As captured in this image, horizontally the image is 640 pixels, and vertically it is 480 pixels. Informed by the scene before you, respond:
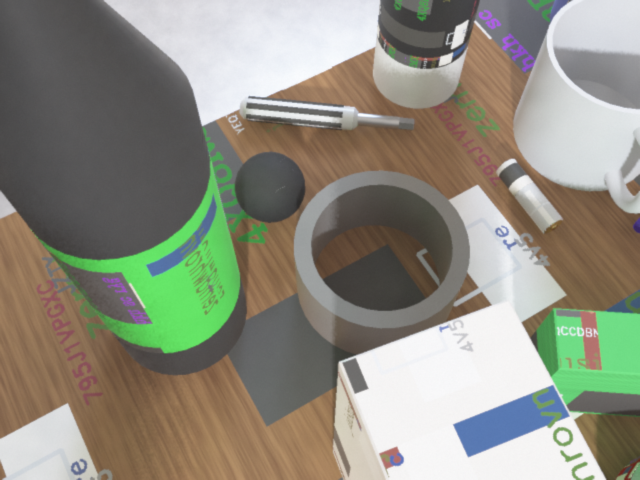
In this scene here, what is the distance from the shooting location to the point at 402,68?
449 mm

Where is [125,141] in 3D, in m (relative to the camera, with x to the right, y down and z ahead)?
(-0.061, -0.031, 0.221)

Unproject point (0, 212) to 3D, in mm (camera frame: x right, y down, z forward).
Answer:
(-617, -53, 1359)

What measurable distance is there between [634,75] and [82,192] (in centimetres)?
37.8

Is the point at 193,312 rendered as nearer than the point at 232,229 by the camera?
Yes

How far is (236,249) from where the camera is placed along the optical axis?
1.413ft

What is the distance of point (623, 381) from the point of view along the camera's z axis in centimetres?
32.9

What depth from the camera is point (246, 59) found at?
5.024ft

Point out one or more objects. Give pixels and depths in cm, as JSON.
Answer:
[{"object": "battery", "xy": [529, 196], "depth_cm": 43.2}, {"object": "ball", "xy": [270, 187], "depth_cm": 40.4}]

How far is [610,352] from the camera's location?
323 millimetres

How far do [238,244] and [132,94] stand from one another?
0.220 metres

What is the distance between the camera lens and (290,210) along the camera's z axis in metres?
0.416

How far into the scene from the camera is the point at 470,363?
23.3cm

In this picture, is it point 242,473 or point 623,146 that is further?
point 623,146

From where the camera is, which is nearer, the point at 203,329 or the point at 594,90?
the point at 203,329

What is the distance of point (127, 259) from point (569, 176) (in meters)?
0.292

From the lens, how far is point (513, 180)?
0.438 m

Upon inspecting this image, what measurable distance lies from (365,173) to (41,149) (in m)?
0.215
